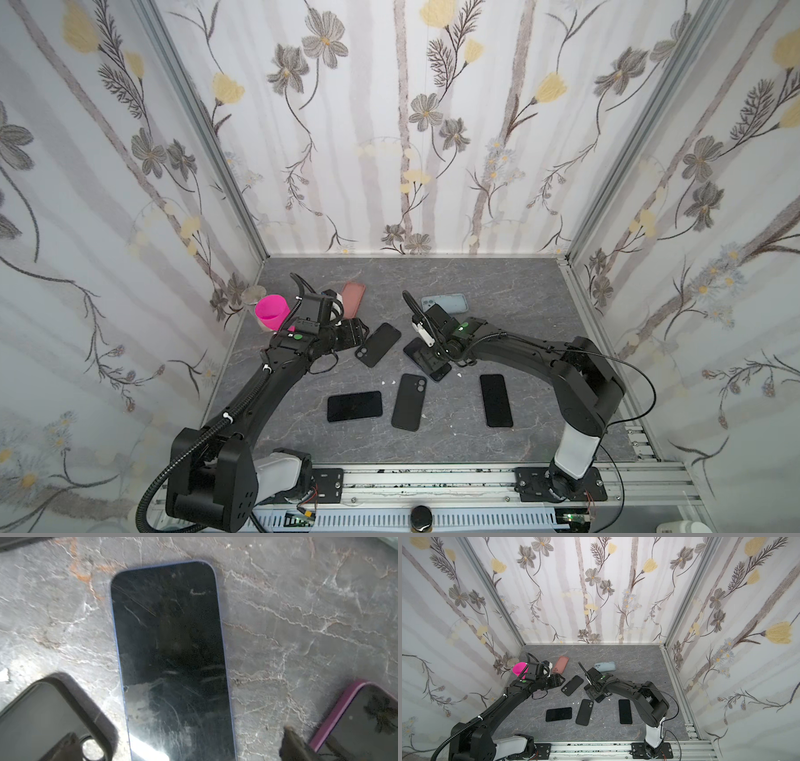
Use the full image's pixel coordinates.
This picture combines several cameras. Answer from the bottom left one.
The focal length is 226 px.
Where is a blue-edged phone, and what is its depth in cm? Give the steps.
Pixel: (172, 675)
Edges: (121, 685), (226, 674)
Apparent span = √((226 - 121)² + (685 - 674)²) = 106 px
Physical span ≈ 7.1 cm
Depth = focal length · physical span / apparent span = 226 · 7.1 / 106 = 15.1 cm
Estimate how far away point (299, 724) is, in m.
0.164
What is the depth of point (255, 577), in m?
0.161
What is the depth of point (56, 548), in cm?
15.7
